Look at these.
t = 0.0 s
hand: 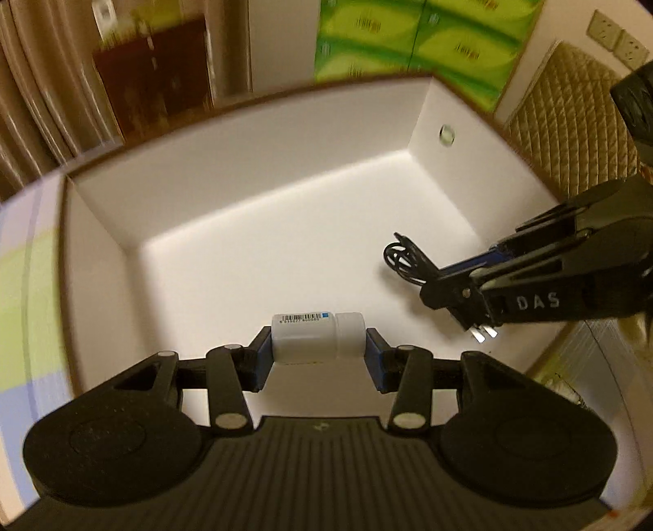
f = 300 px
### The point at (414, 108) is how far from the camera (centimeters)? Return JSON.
{"result_cm": 26.4}

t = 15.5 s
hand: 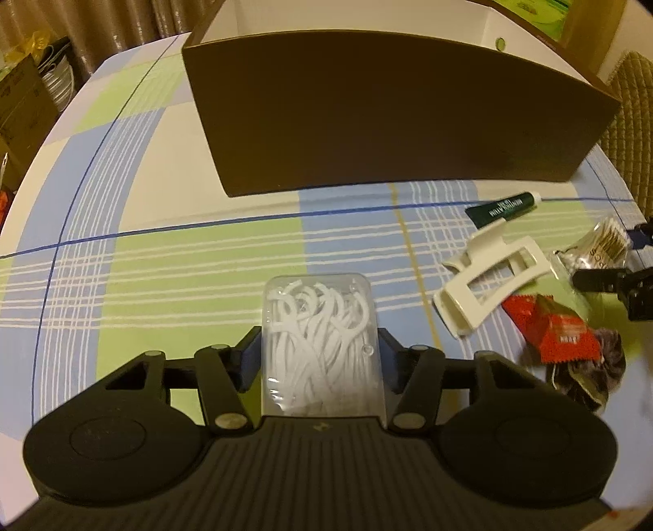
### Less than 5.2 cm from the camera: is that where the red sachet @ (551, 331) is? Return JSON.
{"result": false}

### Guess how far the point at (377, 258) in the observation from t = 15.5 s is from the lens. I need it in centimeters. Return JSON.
{"result_cm": 19.0}

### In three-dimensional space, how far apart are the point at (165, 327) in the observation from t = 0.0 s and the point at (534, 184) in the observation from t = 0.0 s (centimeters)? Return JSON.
{"result_cm": 30.9}

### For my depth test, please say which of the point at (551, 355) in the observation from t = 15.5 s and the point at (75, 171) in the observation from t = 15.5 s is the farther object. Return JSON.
{"result": "point at (75, 171) in the observation from t = 15.5 s"}

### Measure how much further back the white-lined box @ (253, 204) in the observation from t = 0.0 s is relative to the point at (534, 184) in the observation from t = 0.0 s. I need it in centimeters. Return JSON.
{"result_cm": 8.8}

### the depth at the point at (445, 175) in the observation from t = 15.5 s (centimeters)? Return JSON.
{"result_cm": 21.6}

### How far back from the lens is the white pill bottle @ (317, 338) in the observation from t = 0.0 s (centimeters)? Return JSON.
{"result_cm": 13.2}

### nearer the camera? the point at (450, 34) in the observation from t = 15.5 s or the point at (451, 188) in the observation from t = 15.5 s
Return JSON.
{"result": "point at (451, 188) in the observation from t = 15.5 s"}

